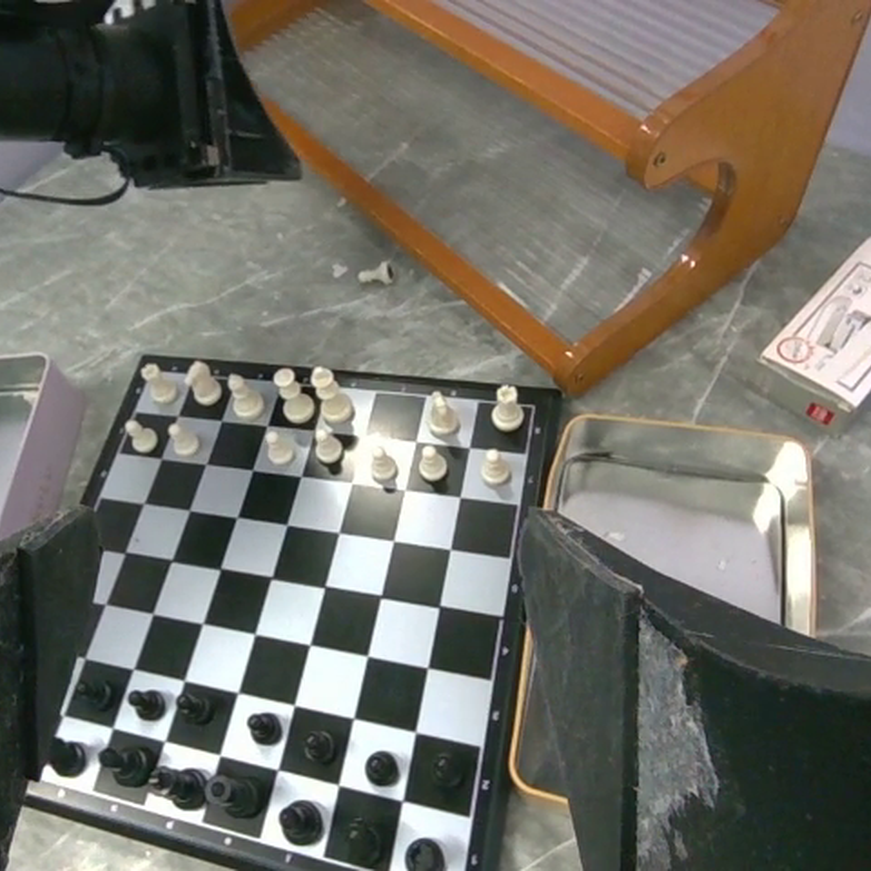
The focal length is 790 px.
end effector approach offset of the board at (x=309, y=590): 13.0 centimeters
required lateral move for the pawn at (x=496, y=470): Right
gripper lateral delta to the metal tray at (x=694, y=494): Right: 19.8 centimeters
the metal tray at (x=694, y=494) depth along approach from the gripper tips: 16.6 centimeters
